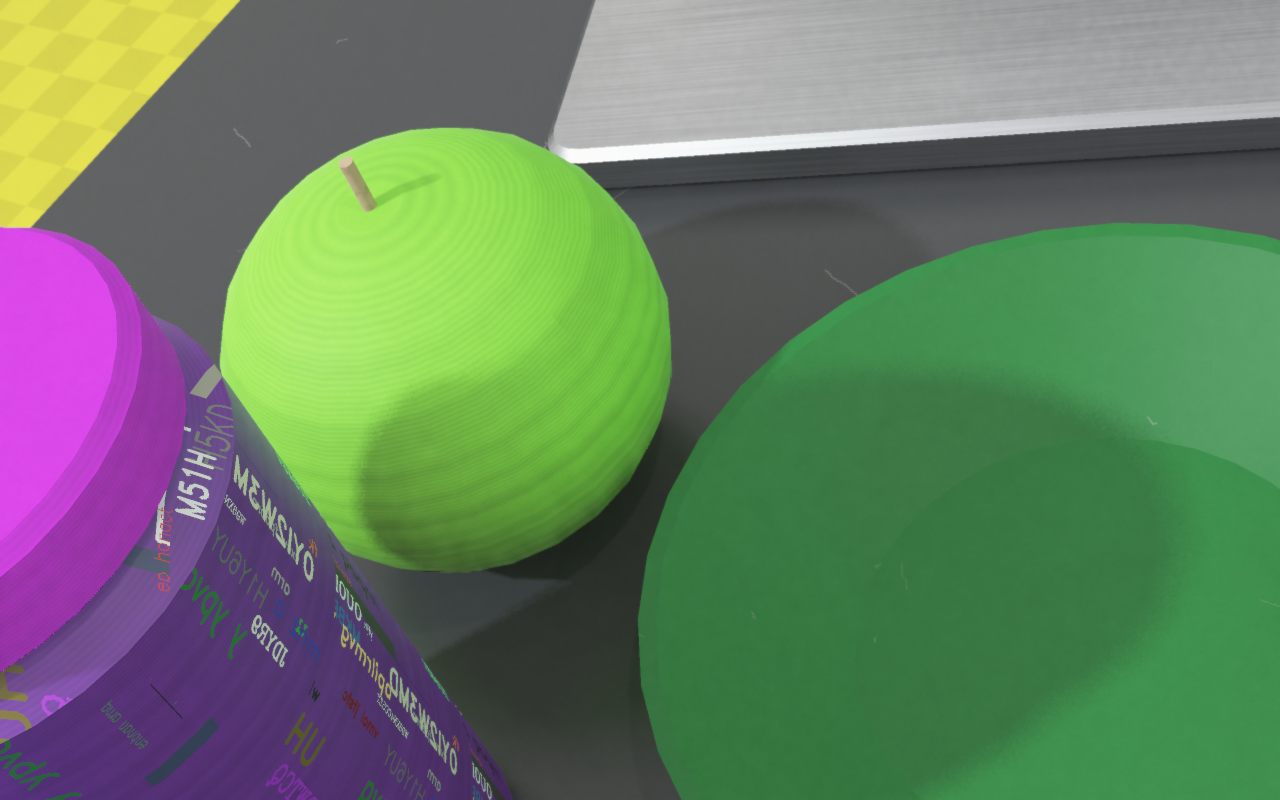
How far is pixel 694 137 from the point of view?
1.259 ft

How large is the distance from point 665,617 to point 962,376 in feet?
0.235

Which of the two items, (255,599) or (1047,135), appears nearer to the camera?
(255,599)

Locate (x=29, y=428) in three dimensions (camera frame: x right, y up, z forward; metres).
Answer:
(-0.067, -0.003, 0.201)

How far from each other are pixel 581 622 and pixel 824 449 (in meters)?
0.054

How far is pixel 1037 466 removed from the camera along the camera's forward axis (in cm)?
31.6

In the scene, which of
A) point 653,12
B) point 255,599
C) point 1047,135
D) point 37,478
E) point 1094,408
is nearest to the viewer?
point 37,478

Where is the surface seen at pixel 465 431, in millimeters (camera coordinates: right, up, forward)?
(-28, -5, 291)

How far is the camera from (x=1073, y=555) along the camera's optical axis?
30.3 centimetres

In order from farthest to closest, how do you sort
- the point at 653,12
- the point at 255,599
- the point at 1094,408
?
the point at 653,12, the point at 1094,408, the point at 255,599

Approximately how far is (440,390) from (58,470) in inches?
3.89

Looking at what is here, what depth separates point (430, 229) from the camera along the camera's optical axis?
0.295 m

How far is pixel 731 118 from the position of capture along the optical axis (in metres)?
0.384

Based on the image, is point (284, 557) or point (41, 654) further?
point (284, 557)

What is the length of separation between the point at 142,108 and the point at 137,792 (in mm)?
290

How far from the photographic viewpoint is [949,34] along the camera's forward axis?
382 millimetres

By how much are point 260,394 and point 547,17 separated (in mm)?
176

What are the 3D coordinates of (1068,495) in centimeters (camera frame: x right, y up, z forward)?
(7.3, -1.6, 31.1)

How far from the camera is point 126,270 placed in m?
0.429

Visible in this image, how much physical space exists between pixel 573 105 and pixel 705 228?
0.045 metres

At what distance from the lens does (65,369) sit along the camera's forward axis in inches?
8.10

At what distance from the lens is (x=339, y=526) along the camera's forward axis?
1.011 feet
